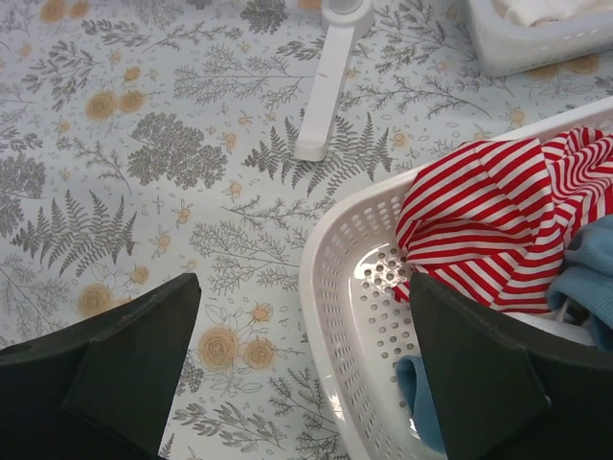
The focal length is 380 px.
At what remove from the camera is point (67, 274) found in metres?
0.409

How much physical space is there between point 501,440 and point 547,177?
0.181m

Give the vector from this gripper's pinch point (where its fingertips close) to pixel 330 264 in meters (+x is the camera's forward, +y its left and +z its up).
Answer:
(0.166, -0.022, -0.006)

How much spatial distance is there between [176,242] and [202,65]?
0.710ft

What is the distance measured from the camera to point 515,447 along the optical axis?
0.075 metres

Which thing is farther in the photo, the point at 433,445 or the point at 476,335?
the point at 433,445

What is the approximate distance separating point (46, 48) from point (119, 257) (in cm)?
31.8

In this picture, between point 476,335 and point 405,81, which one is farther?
point 405,81

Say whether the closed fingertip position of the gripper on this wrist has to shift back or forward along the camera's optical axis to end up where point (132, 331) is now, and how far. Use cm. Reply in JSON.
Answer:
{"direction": "back", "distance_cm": 5.6}

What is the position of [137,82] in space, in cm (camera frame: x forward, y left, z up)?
(45.5, 20.7, 18.5)

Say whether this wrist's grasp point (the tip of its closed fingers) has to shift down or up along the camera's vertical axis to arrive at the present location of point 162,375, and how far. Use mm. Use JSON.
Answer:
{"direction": "down", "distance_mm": 23}

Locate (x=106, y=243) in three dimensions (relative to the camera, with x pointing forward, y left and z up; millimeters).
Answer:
(410, 219, -11)

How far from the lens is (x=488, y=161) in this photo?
23.5 cm

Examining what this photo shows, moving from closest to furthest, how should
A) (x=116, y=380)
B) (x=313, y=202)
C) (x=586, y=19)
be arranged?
(x=116, y=380), (x=586, y=19), (x=313, y=202)

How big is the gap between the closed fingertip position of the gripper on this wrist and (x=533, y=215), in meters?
0.161

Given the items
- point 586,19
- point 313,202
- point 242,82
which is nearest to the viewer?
point 586,19

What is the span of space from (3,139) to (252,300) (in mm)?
388

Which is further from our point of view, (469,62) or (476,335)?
(469,62)

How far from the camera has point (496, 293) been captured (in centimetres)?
23.8

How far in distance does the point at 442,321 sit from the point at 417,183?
178mm

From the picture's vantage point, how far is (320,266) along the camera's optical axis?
0.965 feet

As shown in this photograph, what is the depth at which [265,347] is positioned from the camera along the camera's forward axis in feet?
1.174

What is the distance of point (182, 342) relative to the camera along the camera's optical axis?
0.130m

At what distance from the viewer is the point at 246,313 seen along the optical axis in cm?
36.8

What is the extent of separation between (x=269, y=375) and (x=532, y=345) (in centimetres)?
30.5

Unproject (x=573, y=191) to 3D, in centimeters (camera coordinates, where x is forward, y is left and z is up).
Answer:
(25.4, -18.2, 2.9)

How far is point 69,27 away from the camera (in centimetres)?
49.5
